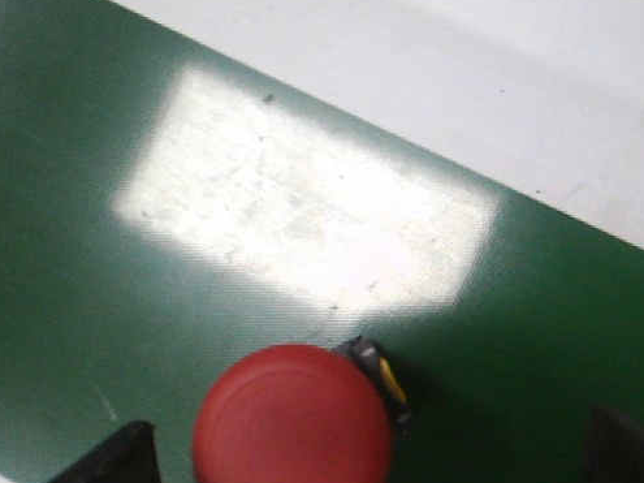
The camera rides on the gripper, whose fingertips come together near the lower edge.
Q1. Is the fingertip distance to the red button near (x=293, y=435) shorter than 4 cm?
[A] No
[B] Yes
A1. B

